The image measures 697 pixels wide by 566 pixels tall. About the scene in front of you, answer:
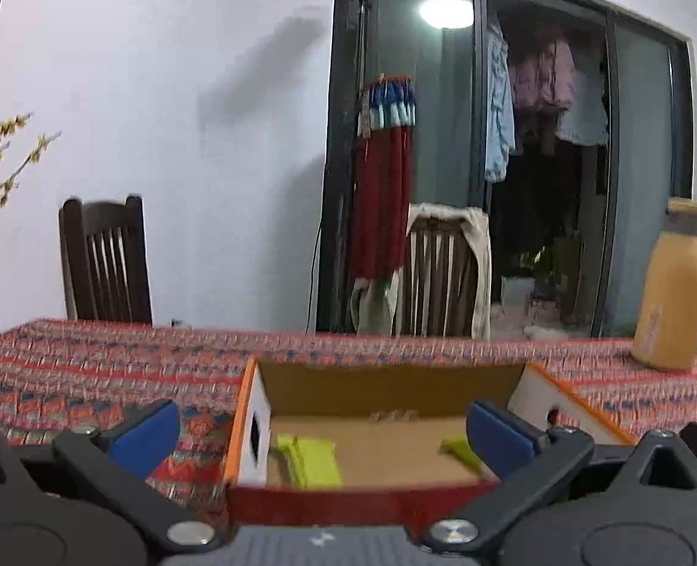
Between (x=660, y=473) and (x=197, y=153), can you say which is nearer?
(x=660, y=473)

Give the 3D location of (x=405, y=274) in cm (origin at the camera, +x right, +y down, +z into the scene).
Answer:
(22.3, -3.2, 176.8)

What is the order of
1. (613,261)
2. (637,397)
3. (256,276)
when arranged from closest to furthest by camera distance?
(637,397), (256,276), (613,261)

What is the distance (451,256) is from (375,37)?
117.7 centimetres

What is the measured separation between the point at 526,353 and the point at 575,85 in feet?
8.879

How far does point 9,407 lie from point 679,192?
321.6 cm

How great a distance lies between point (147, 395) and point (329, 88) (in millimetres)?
1756

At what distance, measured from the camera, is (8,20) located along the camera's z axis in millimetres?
492

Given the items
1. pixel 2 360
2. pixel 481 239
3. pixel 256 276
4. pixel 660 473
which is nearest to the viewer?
pixel 660 473

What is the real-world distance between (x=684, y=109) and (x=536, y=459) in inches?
126.94

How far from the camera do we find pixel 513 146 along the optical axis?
2731mm

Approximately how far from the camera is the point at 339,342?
0.764 m

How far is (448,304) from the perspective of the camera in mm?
1828

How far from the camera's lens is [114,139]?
1031 mm

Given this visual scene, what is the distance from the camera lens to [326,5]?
185.9 centimetres

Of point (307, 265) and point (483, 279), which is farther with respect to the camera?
point (307, 265)

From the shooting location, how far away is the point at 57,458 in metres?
0.075

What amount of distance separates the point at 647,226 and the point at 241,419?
9.260ft

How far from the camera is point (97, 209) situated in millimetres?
940

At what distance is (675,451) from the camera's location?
0.076 m

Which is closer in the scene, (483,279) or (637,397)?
(637,397)

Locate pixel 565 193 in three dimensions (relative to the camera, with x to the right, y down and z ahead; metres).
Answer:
(1.980, -0.814, 3.706)

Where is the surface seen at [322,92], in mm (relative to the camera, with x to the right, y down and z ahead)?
(-111, -874, 1936)
